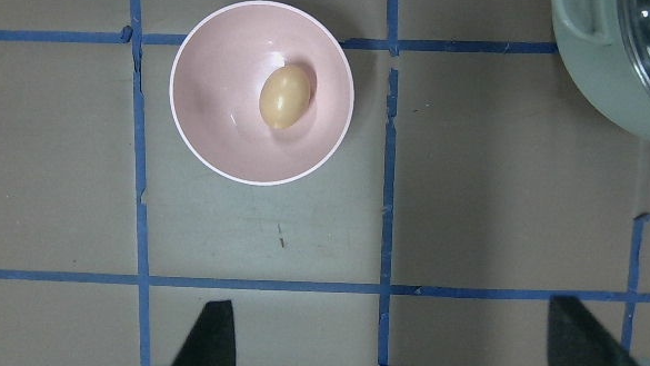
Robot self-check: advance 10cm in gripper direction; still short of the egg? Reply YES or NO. YES
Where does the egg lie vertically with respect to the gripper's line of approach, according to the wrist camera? 4.6cm up
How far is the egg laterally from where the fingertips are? 6.9cm left
